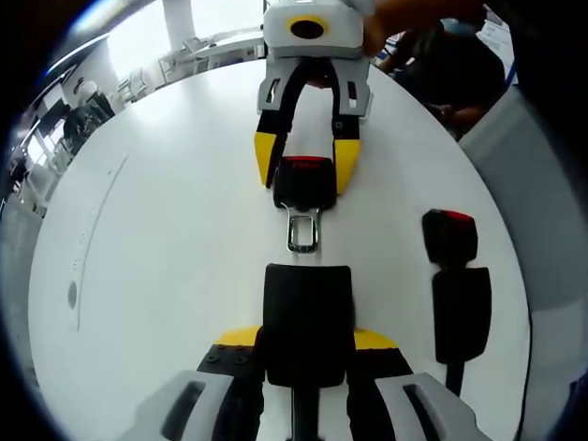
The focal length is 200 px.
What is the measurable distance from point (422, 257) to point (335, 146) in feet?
0.388

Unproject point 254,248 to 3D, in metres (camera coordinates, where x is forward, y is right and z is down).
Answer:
(0.153, -0.031, 0.022)

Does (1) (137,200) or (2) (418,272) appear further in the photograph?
(1) (137,200)

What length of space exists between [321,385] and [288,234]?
0.108 m

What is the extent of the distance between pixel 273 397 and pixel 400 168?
245 millimetres

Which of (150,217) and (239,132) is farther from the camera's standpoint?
(239,132)

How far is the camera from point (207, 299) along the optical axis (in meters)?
0.133

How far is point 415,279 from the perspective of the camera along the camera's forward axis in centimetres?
13.2

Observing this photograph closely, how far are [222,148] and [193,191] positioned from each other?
0.068 metres

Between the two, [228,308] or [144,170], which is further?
[144,170]

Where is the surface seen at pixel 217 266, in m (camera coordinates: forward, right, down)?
(0.147, -0.061, 0.036)

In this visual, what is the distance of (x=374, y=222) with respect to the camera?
0.160 m

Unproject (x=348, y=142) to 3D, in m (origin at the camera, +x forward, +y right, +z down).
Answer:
(0.148, 0.044, -0.064)

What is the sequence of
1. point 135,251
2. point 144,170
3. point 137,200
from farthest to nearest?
point 144,170, point 137,200, point 135,251

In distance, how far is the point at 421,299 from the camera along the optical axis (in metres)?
0.123

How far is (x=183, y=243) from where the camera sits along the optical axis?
158 millimetres

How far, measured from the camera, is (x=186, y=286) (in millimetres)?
138

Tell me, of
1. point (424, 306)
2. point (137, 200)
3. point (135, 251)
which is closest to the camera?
point (424, 306)

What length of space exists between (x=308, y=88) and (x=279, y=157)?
9.12 inches

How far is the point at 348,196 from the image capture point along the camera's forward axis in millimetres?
175

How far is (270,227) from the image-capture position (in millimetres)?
162

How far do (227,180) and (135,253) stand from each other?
0.418 feet

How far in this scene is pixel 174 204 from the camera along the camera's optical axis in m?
0.183
